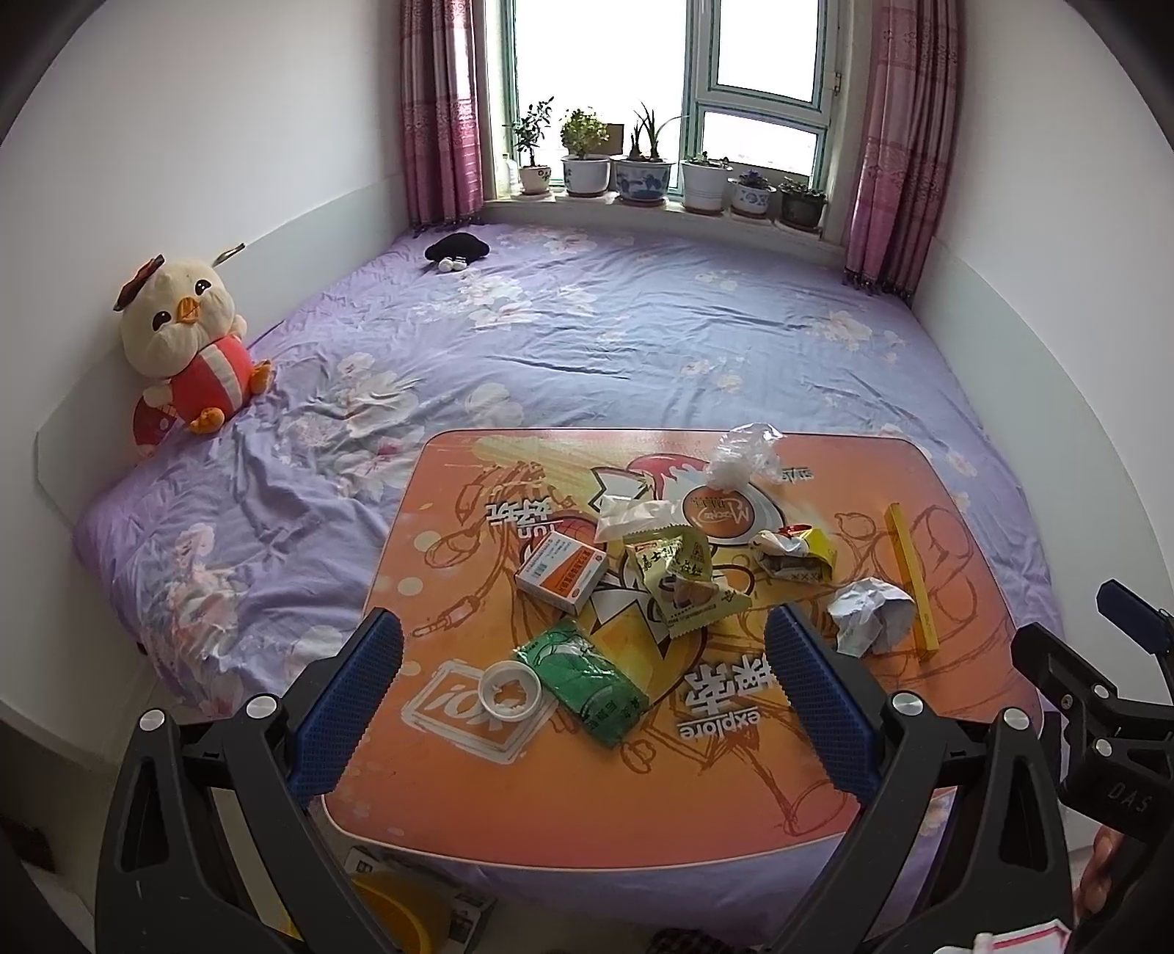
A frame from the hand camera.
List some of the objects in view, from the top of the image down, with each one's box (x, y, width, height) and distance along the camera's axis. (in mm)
potted plant: [512, 97, 41, 98]; 1412 mm
potted plant: [616, 103, 63, 103]; 1414 mm
potted plant: [561, 109, 49, 88]; 1489 mm
potted plant: [681, 151, 51, 64]; 1373 mm
potted plant: [729, 169, 49, 50]; 1359 mm
potted plant: [780, 181, 47, 51]; 1339 mm
clear plastic bag: [705, 423, 81, 67]; 370 mm
crumpled white paper: [595, 495, 92, 48]; 353 mm
yellow ruler: [886, 503, 53, 156]; 253 mm
gold snack wrapper: [624, 525, 128, 113]; 288 mm
gold snack wrapper: [750, 525, 86, 58]; 301 mm
white orange box: [515, 531, 93, 84]; 312 mm
crumpled white paper: [828, 578, 88, 80]; 248 mm
green snack bag: [516, 619, 133, 129]; 249 mm

